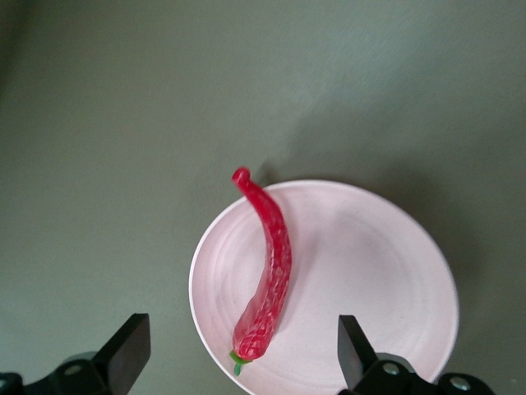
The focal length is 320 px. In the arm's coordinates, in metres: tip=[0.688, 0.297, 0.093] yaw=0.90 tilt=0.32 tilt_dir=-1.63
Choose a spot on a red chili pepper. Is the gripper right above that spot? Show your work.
Red chili pepper: pixel (267, 276)
Going straight down, the gripper lands at: (275, 263)
Error right in the picture ≈ -0.006 m
Error up in the picture ≈ -0.011 m
Picture right, in the arm's axes = (cos(yaw), sin(yaw)) = (cos(0.90), sin(0.90)) = (0.622, 0.783)
Picture up, in the arm's axes = (-sin(yaw), cos(yaw)) = (-0.783, 0.622)
Move = error right · picture right + error up · picture up = -0.006 · (0.622, 0.783) + (-0.011) · (-0.783, 0.622) = (0.005, -0.012) m
New position = tip + move = (0.688, 0.297) + (0.005, -0.012) = (0.693, 0.285) m
Distance to move = √(0.005² + (-0.012)²) = 0.013 m
Lined up (within 0.02 m)? 0.013 < 0.02, so yes
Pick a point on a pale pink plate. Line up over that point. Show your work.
Pale pink plate: pixel (370, 271)
Going straight down, the gripper lands at: (275, 263)
Error right in the picture ≈ 0.067 m
Error up in the picture ≈ -0.015 m
Picture right, in the arm's axes = (cos(yaw), sin(yaw)) = (cos(0.90), sin(0.90)) = (0.622, 0.783)
Picture up, in the arm's axes = (-sin(yaw), cos(yaw)) = (-0.783, 0.622)
Move = error right · picture right + error up · picture up = 0.067 · (0.622, 0.783) + (-0.015) · (-0.783, 0.622) = (0.053, 0.043) m
New position = tip + move = (0.688, 0.297) + (0.053, 0.043) = (0.741, 0.340) m
Distance to move = √(0.053² + 0.043²) = 0.068 m
Lined up already (within 0.02 m)? 0.068 ≥ 0.02, so no
